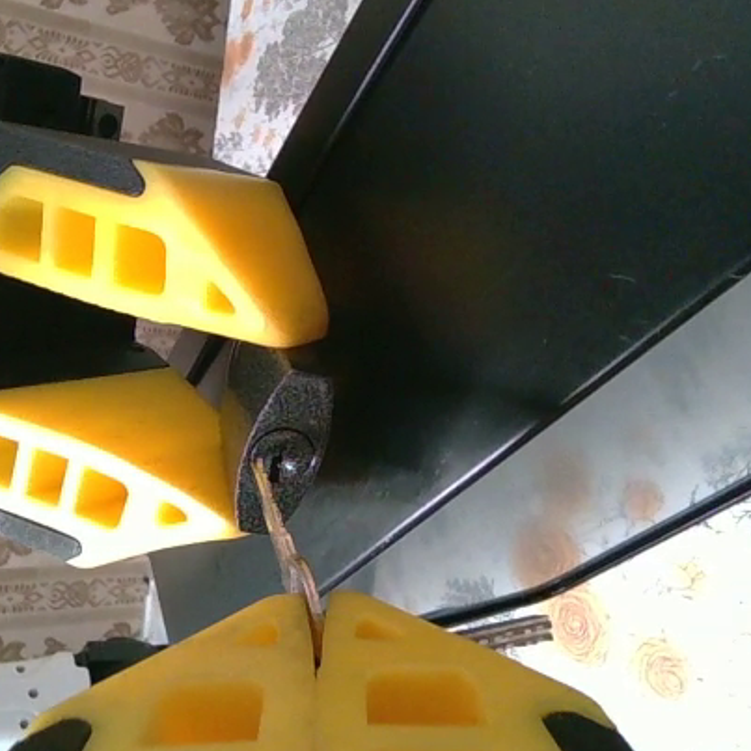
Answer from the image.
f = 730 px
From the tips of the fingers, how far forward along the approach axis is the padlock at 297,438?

3.1 cm.

